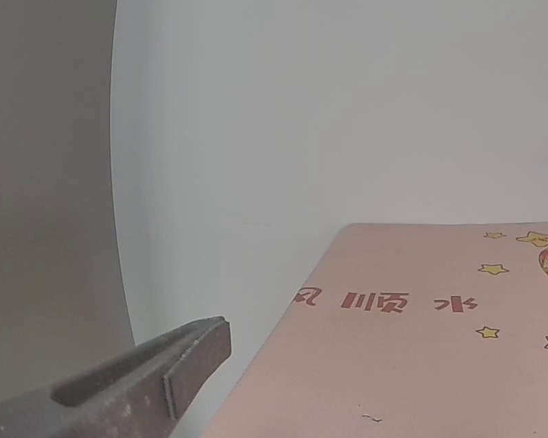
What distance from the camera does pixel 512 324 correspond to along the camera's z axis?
0.271 meters

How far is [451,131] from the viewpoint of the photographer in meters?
0.581

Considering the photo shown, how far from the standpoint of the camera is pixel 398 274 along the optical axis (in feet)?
1.395

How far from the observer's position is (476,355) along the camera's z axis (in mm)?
244

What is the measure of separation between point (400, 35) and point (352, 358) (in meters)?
0.565

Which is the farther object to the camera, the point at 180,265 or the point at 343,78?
the point at 180,265

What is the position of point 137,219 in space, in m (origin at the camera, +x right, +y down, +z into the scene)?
(-0.312, 0.006, 0.840)

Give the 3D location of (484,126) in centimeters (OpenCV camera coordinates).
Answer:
(37.7, -16.3, 55.8)

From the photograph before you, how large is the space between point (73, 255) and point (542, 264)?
67.1 centimetres

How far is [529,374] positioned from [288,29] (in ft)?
2.198

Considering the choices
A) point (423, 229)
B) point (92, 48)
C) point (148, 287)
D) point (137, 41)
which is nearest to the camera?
point (92, 48)

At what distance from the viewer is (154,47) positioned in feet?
2.441

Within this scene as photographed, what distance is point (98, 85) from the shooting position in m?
0.547

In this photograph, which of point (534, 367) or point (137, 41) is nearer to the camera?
point (534, 367)

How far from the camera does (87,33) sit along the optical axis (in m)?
0.507

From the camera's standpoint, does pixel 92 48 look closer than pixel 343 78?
Yes

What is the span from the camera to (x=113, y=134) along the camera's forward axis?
0.820m

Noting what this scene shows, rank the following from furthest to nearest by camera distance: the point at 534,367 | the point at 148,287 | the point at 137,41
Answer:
the point at 148,287 > the point at 137,41 > the point at 534,367

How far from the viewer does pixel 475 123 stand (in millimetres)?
563

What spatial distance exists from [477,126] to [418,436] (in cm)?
56.0

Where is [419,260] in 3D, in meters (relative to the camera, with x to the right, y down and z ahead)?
(0.191, 0.061, 0.457)

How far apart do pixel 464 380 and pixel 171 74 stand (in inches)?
29.74

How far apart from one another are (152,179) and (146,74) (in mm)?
229
